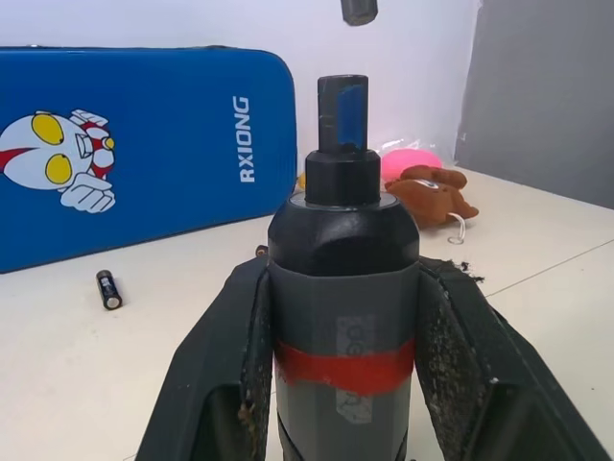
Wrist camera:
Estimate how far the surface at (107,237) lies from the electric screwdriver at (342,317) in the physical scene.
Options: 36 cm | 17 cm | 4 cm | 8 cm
36 cm
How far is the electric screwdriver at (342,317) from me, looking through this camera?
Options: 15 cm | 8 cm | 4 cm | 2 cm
8 cm
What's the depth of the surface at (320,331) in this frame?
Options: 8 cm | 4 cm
8 cm
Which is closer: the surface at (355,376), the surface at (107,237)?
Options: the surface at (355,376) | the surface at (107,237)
the surface at (355,376)
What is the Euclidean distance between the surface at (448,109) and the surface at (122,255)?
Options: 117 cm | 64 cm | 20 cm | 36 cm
64 cm
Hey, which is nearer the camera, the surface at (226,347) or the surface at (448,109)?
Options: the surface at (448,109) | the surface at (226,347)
the surface at (226,347)
